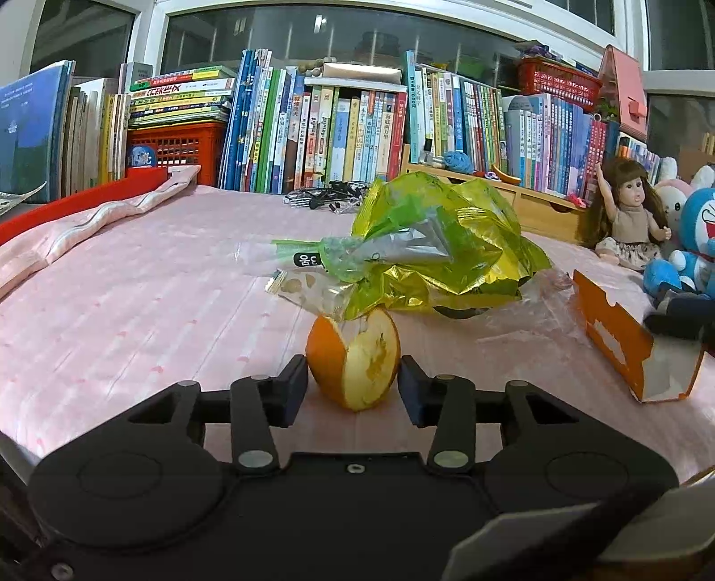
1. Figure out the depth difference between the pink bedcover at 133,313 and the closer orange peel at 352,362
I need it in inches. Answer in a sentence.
Along the optical axis, the pink bedcover at 133,313 is offset behind the orange peel at 352,362 by 2.3 inches.
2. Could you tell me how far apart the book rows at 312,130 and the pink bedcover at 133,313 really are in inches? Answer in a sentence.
The distance of the book rows at 312,130 from the pink bedcover at 133,313 is about 21.6 inches.
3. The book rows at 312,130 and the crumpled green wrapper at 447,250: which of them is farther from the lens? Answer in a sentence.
Comparing the crumpled green wrapper at 447,250 and the book rows at 312,130, the more distant object is the book rows.
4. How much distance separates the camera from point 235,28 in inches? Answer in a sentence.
From the lens, point 235,28 is about 29.0 inches away.
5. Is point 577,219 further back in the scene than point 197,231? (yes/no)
yes
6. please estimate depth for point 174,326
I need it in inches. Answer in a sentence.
The z-distance from the camera to point 174,326 is 7.8 inches.
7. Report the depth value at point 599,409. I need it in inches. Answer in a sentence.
Point 599,409 appears at a camera distance of 6.6 inches.
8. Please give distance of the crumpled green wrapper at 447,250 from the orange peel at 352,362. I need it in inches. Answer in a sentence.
Between the crumpled green wrapper at 447,250 and the orange peel at 352,362, the distance is 3.8 inches.
